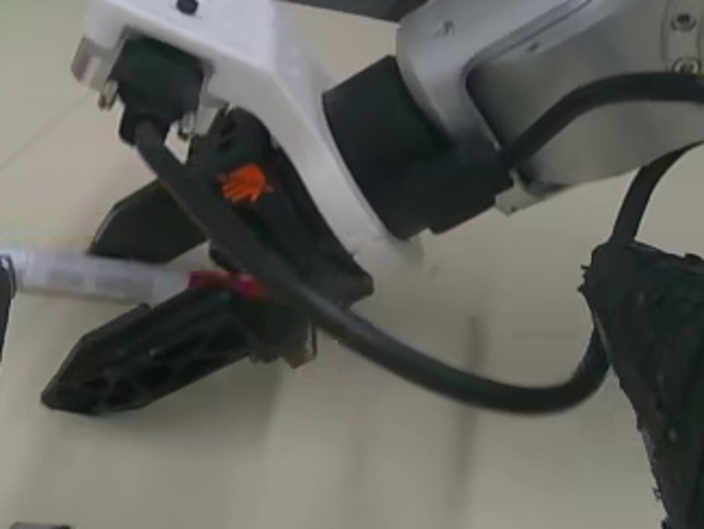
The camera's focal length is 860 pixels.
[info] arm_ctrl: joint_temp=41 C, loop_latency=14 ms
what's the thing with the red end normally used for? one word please writing
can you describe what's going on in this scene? a white and grey robot arm reaches in from the top right, with a black gripper on its end. a marker with a white body and a red end sits at the gripper's fingers, and a thick black cable loops across the view. the background is a plain, pale surface.
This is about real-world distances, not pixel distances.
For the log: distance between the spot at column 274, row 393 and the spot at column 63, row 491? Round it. I'd say 7 cm.
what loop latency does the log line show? the loop latency is 14 ms.
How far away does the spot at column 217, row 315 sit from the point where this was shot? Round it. I'd say 22 cm.
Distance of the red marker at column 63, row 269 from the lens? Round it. About 28 cm.
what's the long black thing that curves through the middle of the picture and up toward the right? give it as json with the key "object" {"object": "cable"}
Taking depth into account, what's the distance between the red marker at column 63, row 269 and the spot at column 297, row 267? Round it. About 10 cm.
